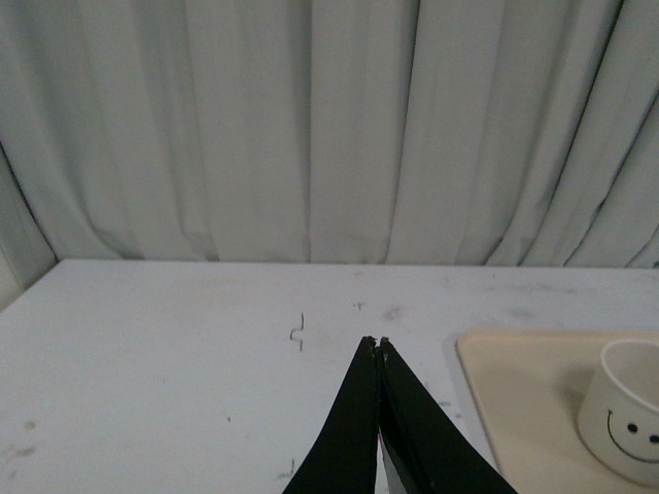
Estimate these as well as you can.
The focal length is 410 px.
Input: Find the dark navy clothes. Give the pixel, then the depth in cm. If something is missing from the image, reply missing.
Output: missing
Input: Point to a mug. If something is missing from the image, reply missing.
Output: (624, 424)
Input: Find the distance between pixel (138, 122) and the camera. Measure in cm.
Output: 50.0 cm
